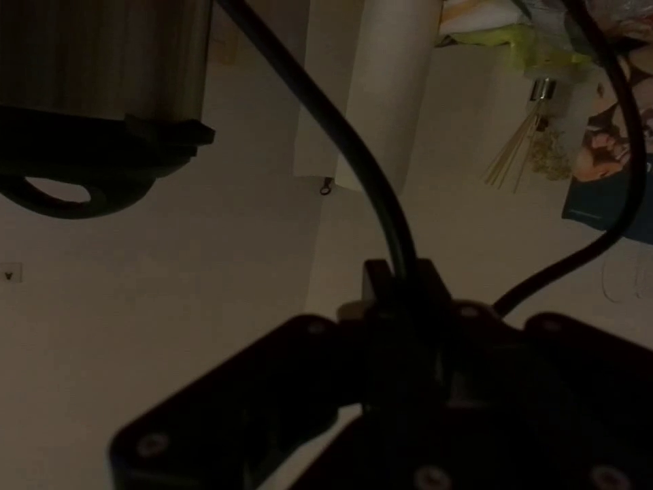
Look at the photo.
the spot at (x=456, y=217) vs the spot at (x=508, y=34), which is further away
Answer:
the spot at (x=456, y=217)
Camera-to-spot at (x=234, y=218) range (cm)?
Answer:
about 157.7 centimetres
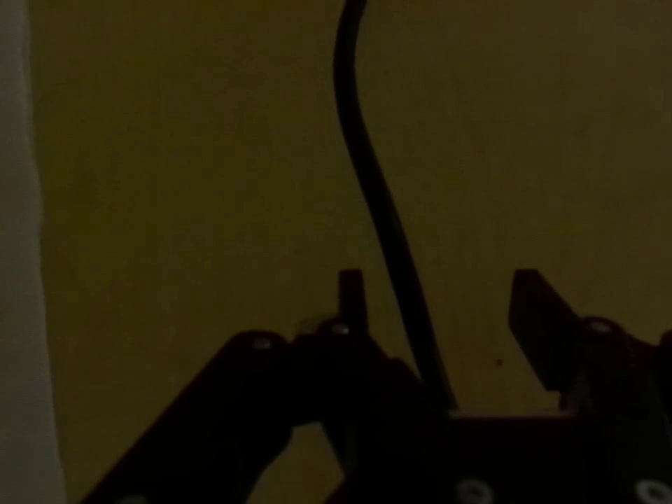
Camera-to-spot at (x=490, y=230) range (cm)?
Answer:
about 22.2 centimetres
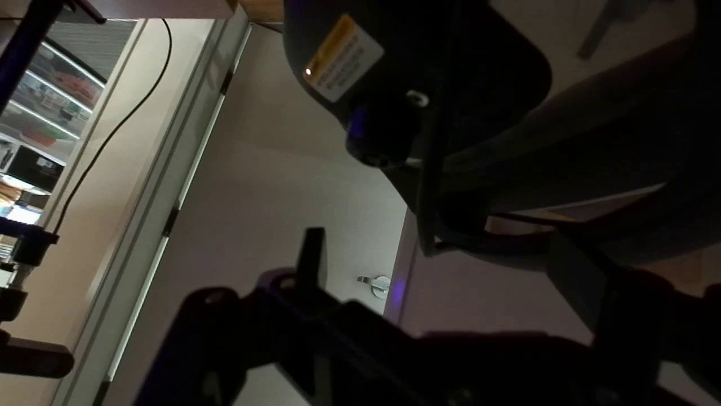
Camera-to-spot at (x=552, y=140) range (cm)?
Answer:
about 18.9 centimetres
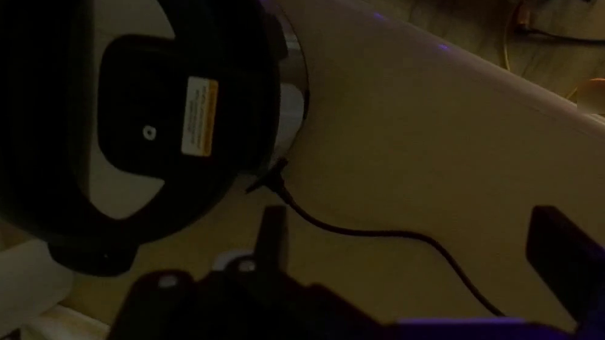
Camera-to-spot at (x=476, y=17) range (cm)?
Answer:
about 121.5 centimetres
